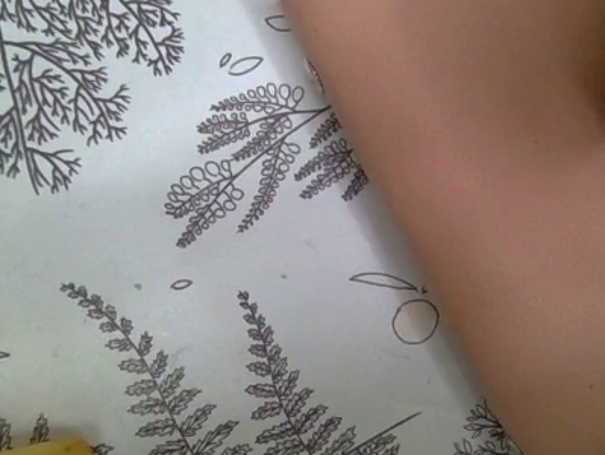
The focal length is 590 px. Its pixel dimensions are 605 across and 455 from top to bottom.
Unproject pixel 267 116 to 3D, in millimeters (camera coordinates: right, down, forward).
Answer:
(-6, -19, 106)

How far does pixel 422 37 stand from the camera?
0.300ft

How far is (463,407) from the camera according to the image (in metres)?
0.102

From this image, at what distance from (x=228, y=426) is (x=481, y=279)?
0.049 m

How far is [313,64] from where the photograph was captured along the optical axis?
0.098 m

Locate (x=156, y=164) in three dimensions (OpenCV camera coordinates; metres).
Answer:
(-0.024, -0.011, 0.104)

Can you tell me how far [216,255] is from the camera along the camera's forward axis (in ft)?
0.339

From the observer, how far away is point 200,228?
0.104 metres

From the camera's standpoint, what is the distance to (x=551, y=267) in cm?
8.9

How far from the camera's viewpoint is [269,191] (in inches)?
4.12

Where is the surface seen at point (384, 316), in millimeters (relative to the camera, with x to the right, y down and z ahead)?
(15, 16, 103)

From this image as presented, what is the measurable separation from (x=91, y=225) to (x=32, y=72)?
2.7 centimetres

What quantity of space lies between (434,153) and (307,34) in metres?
0.028

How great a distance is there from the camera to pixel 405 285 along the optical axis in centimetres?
10.4

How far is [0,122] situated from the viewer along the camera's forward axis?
10.4 cm

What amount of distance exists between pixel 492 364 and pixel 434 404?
1.7cm

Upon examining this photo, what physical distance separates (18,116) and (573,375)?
0.100 m

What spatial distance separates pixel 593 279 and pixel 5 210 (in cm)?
9.6
